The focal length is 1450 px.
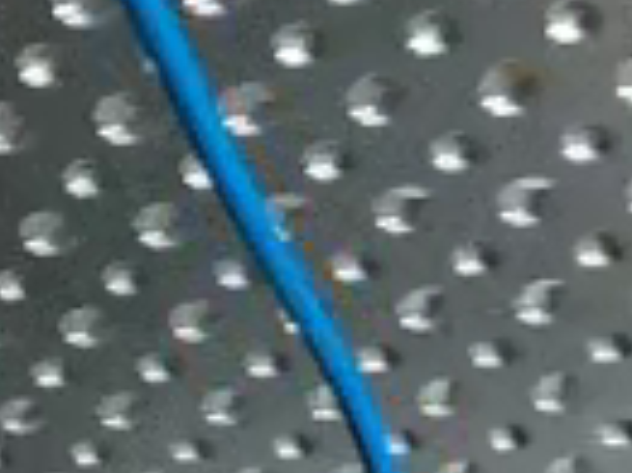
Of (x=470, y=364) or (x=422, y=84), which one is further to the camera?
(x=470, y=364)

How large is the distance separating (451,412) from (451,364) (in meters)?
0.01

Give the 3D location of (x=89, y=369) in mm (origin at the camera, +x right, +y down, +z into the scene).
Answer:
(-41, 24, 263)

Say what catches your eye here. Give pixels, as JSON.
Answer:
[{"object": "thin blue cable", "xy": [209, 142]}]

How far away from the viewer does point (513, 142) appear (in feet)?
0.72

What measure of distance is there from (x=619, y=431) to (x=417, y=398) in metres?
0.04

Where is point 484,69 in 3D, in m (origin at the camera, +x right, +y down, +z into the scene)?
(0.025, -0.024, 0.214)

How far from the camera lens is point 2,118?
236mm

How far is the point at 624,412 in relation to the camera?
9.75 inches

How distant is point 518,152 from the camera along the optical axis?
0.22 meters

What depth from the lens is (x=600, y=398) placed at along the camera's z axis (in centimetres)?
24.7

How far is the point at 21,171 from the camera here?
0.24 meters

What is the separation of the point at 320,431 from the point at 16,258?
6.1cm

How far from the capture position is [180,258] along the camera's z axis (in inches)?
9.60

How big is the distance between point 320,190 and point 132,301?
42 mm

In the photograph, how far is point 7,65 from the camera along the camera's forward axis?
0.23 metres
